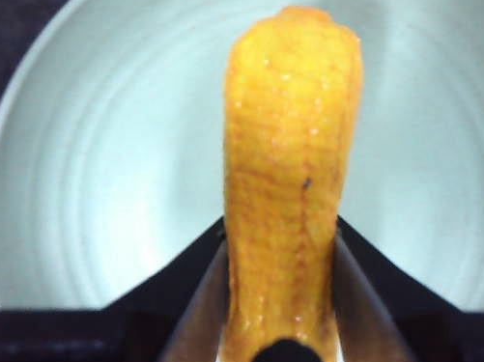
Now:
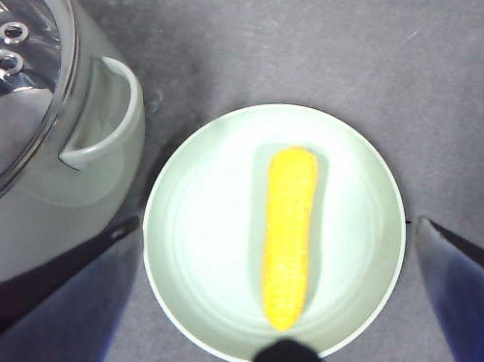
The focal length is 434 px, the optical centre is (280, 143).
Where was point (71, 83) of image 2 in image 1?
out of view
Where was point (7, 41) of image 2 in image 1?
out of view
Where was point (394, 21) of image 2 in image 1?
out of view
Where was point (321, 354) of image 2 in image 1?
out of view
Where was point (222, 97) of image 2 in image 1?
out of view
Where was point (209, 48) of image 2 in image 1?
out of view
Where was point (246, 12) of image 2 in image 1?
out of view
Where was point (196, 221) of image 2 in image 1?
[114, 196]
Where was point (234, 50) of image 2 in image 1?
out of view
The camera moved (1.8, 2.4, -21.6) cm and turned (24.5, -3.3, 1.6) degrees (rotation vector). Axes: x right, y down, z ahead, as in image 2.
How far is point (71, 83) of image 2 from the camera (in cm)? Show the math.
In image 1: out of view, so can't triangulate
Depth by eye ≈ 26.2 cm
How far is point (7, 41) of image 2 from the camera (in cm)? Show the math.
In image 1: out of view, so can't triangulate
Depth by eye ≈ 35.5 cm
